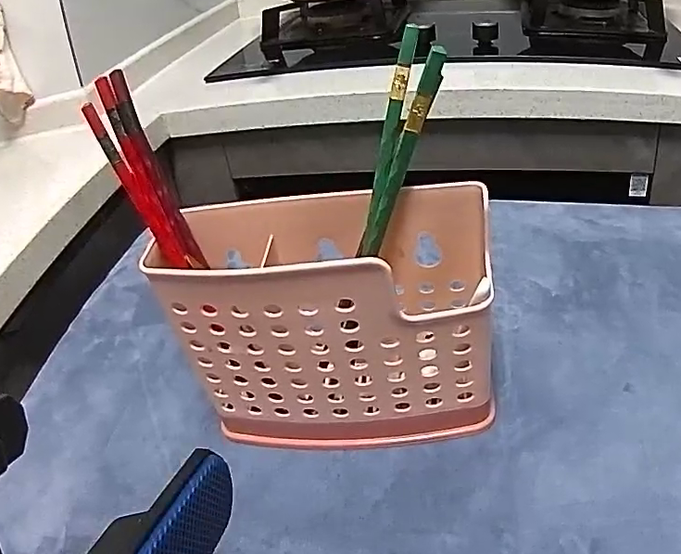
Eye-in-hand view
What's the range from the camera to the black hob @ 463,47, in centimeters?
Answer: 77.3
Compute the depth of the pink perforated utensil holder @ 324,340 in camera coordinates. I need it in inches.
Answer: 11.8
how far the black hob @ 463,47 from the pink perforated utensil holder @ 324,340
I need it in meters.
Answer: 0.623
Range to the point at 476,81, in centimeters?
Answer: 67.1
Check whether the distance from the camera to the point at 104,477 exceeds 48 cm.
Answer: No
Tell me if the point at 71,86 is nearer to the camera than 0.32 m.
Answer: No
